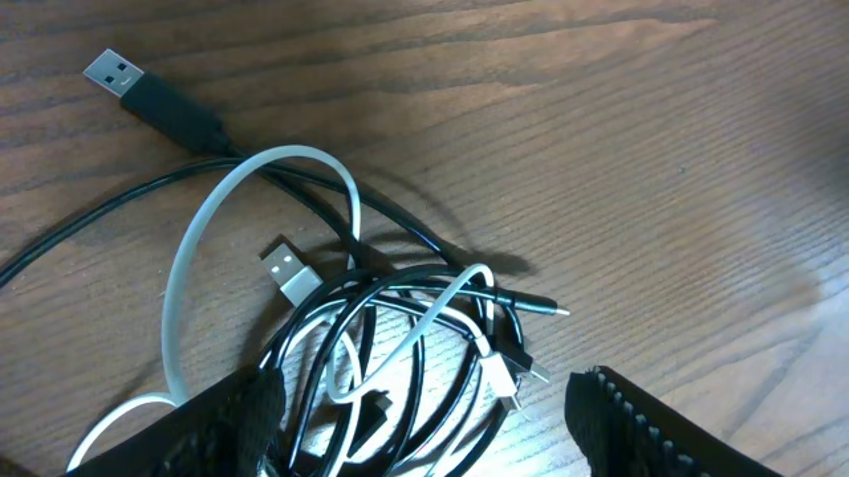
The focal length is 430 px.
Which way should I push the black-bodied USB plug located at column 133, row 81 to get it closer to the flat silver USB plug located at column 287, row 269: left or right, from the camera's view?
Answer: right
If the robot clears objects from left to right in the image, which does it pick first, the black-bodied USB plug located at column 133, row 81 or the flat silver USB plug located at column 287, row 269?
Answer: the black-bodied USB plug
